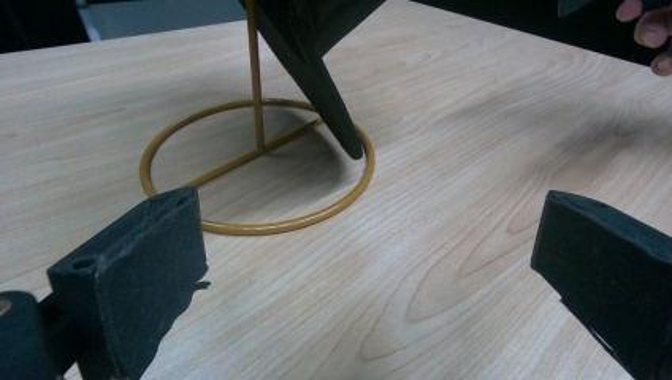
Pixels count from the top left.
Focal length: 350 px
[request] Pixel [260, 51] is how far from the camera? Reply in plain English.
[reply] 41 centimeters or so.
[request] Judging by depth only, is pixel [387, 98] nearer to the viewer than pixel [281, 174]? (yes/no)
[reply] No
[request] How much further away from here is pixel [347, 94] than pixel [295, 236]? Reply in plain English.
[reply] About 14 centimeters.
